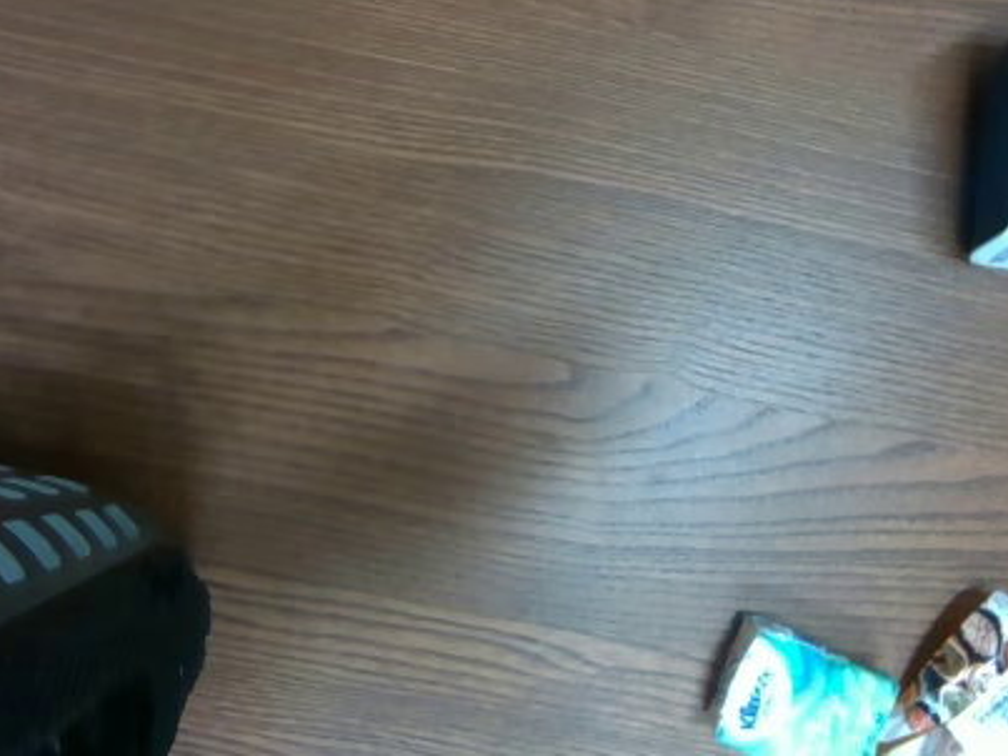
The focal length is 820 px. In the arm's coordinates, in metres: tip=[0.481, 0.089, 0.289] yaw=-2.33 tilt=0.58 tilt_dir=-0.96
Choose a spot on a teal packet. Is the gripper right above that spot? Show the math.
Teal packet: pixel (801, 702)
Where the gripper would land: (535, 444)
Offset right in the picture ~ 0.120 m
Offset up in the picture ~ -0.112 m
Picture right, in the arm's axes = (cos(yaw), sin(yaw)) = (cos(-2.33), sin(-2.33)) = (-0.688, -0.725)
Picture up, in the arm's axes = (-sin(yaw), cos(yaw)) = (0.725, -0.688)
Move = offset right * picture right + offset up * picture up = 0.120 * (-0.688, -0.725) + (-0.112) * (0.725, -0.688) = (-0.164, -0.010) m
New position = tip + move = (0.481, 0.089) + (-0.164, -0.010) = (0.317, 0.079) m
Distance to move = sqrt((-0.164)**2 + (-0.010)**2) = 0.164 m
Lined up (within 0.02 m)? 0.164 >= 0.02, so no
